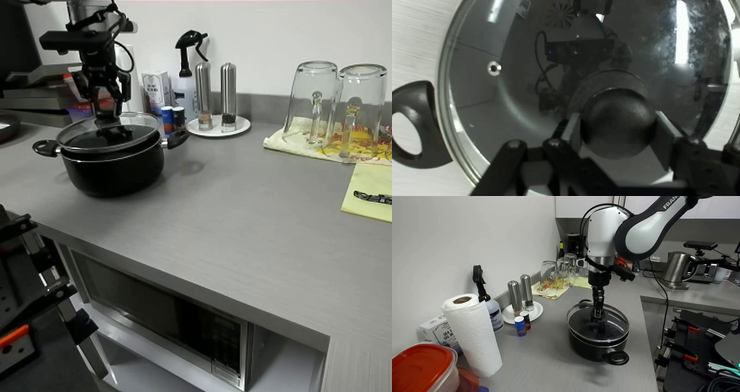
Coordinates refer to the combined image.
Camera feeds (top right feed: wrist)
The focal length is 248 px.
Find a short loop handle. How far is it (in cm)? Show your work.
Pixel: (430, 142)
Edge pixels: (398, 87), (419, 168)
Size in pixels = sqrt((419 - 398)^2 + (168 - 87)^2) = 84 px
True size ≈ 7.9 cm
Depth = focal length * true size / size in pixels = 248 * 7.9 / 84 = 23.3 cm
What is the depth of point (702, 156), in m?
0.113
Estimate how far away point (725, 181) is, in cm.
9.1
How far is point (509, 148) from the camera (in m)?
0.116
